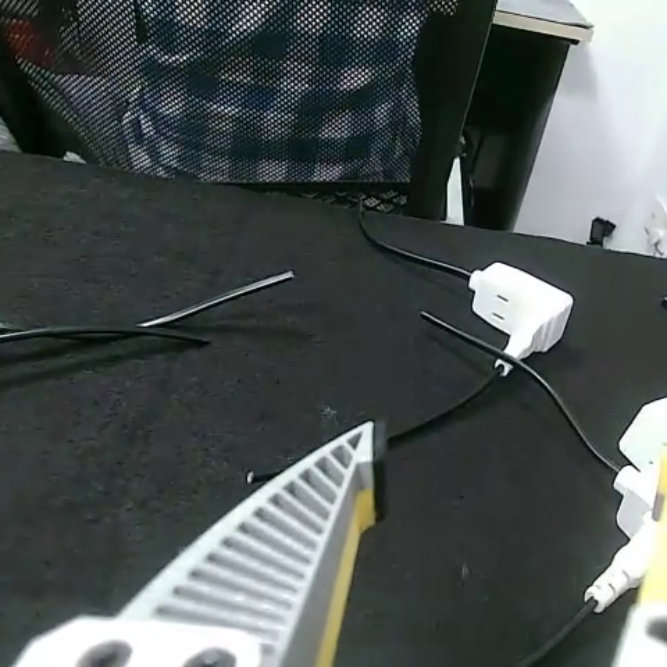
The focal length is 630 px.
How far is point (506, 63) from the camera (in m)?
1.539
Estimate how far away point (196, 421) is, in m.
0.248
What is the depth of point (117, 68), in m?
0.488
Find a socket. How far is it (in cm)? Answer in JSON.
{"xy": [660, 225], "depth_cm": 151.0}
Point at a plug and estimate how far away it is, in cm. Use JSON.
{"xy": [524, 306], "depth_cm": 31.8}
